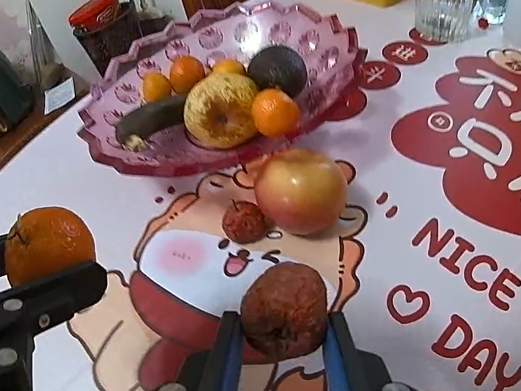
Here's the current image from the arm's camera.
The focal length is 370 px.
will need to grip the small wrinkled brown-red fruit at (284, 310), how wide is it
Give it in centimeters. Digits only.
2.7
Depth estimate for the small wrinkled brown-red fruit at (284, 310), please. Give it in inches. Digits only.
4.2
